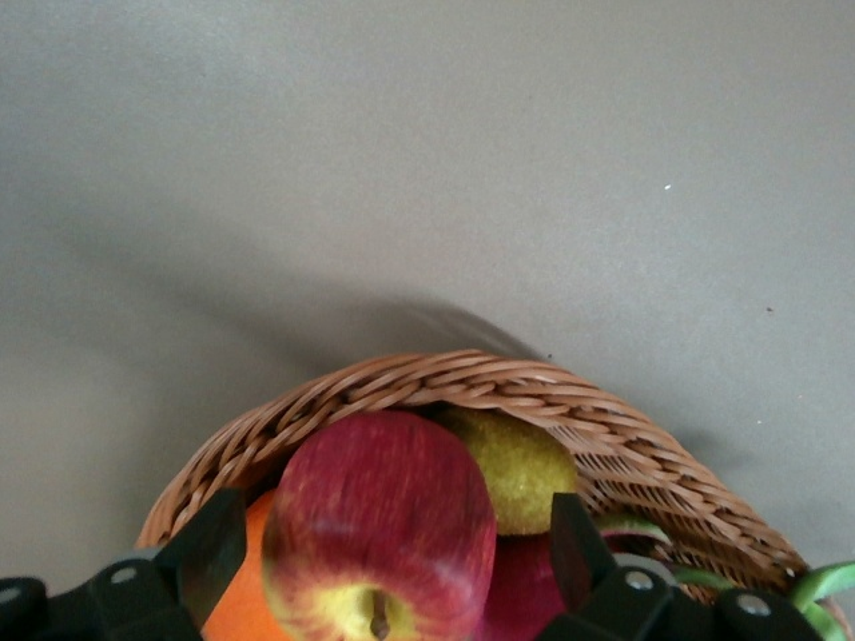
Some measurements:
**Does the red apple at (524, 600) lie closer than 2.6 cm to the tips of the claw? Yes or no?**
no

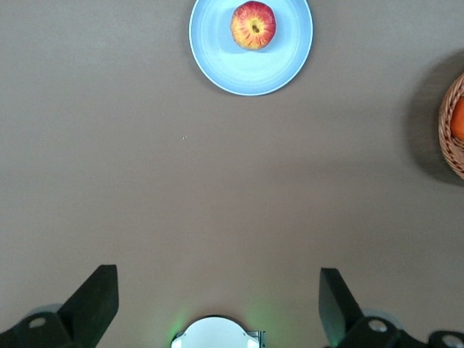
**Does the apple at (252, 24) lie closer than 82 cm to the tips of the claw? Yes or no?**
yes

